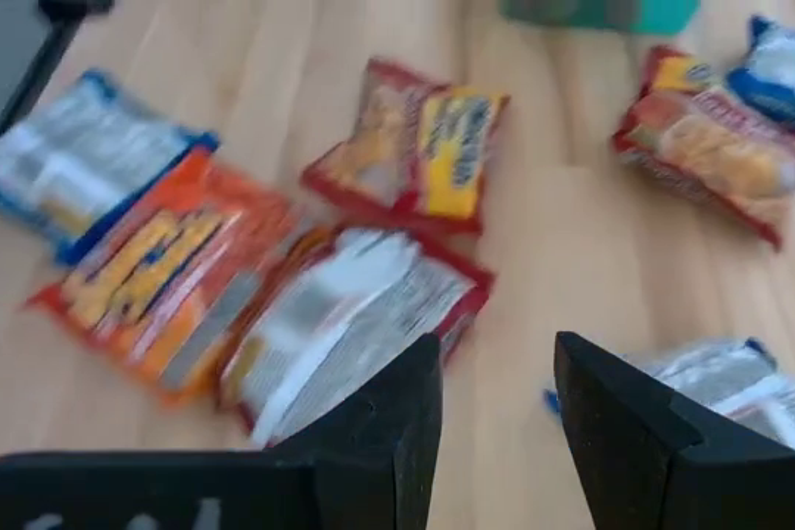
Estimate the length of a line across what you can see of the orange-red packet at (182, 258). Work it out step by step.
Actual span ≈ 12.1 cm
Edge pixels: (112, 356), (243, 175)
Span in pixels = √((243 − 112)² + (356 − 175)²) = 223 px
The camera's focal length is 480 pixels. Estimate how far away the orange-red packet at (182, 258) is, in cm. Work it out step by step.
Depth = focal length × actual span ÷ span in pixels = 480 × 12.1 ÷ 223 = 26.0 cm
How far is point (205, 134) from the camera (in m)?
0.315
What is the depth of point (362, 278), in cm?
25.4
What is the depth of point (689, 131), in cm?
31.1
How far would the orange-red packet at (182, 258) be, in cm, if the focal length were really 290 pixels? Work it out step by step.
Depth = focal length × actual span ÷ span in pixels = 290 × 12.1 ÷ 223 = 15.7 cm
